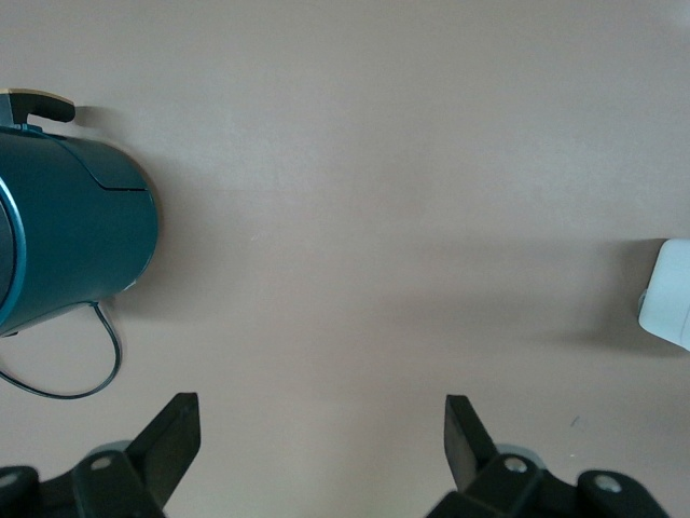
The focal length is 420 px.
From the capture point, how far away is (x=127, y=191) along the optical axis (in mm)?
537

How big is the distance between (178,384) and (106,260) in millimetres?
252

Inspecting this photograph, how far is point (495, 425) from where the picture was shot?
2.140 feet

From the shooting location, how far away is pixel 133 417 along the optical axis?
0.662 metres

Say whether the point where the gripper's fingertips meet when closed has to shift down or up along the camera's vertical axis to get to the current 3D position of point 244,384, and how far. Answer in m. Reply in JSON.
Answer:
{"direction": "down", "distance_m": 0.126}

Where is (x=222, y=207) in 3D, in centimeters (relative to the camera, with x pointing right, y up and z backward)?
(-18.3, 8.1, -60.7)

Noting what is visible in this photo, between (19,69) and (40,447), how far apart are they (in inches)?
22.80

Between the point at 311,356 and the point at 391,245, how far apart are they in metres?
0.209

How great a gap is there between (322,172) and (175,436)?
0.502m

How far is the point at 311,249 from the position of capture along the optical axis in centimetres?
61.4

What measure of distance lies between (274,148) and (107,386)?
1.494 feet

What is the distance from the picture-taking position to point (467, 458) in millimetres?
124

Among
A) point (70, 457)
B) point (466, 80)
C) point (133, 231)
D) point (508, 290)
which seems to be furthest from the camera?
point (70, 457)

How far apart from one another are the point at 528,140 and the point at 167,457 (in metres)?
0.601

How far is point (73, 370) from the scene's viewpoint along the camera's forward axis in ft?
2.137

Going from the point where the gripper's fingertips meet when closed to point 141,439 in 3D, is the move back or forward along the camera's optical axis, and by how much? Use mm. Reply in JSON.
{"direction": "back", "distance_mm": 48}

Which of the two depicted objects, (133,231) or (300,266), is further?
(300,266)

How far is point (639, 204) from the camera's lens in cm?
59.7

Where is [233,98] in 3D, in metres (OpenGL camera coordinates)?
(-0.161, 0.231, -0.583)

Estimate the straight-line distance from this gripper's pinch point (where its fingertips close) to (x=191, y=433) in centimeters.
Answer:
4.8

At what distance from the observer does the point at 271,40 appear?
571 mm

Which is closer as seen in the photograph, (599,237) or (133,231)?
(133,231)

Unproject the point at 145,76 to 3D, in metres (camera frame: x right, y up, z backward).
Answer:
(-0.285, 0.263, -0.581)

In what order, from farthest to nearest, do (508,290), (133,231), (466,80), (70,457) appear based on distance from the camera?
(70,457) → (508,290) → (466,80) → (133,231)

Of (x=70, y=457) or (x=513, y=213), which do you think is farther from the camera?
(x=70, y=457)

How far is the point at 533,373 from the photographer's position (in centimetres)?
63.8

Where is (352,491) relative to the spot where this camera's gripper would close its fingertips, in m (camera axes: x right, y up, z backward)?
(0.016, -0.307, -0.509)
